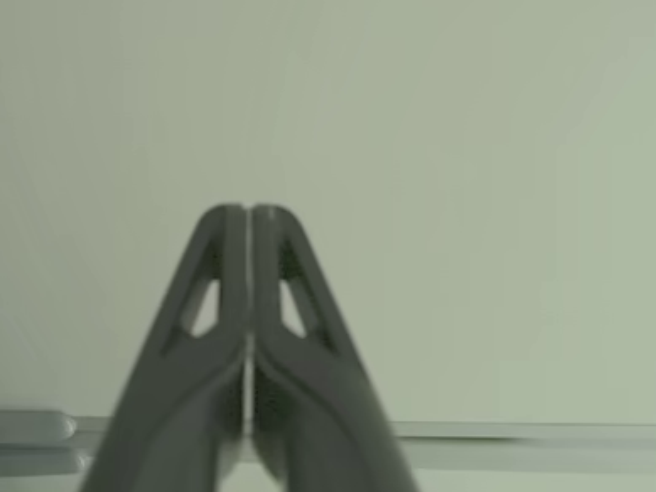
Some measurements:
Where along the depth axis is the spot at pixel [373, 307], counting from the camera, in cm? approx. 75.6 centimetres
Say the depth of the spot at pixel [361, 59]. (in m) approx. 0.601 metres
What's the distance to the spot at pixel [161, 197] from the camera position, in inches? approx. 26.8 inches
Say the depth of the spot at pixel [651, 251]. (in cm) approx. 70.9 centimetres
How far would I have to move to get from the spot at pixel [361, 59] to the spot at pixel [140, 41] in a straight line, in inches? approx. 6.4 inches
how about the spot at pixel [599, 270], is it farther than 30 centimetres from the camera yes
